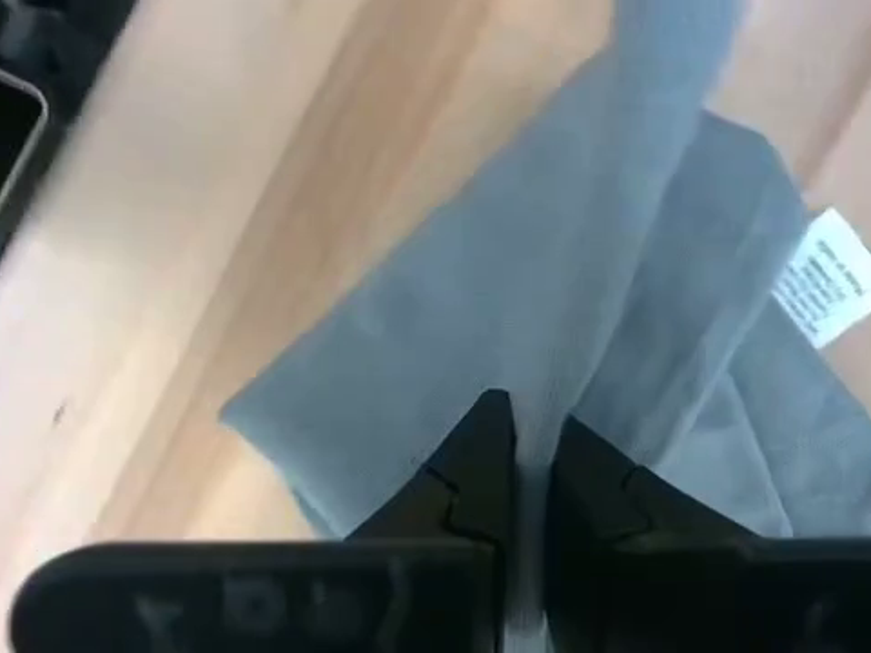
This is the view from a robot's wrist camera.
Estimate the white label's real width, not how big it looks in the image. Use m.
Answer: The white label: about 0.023 m.
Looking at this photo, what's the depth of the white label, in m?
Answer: Roughly 0.137 m.
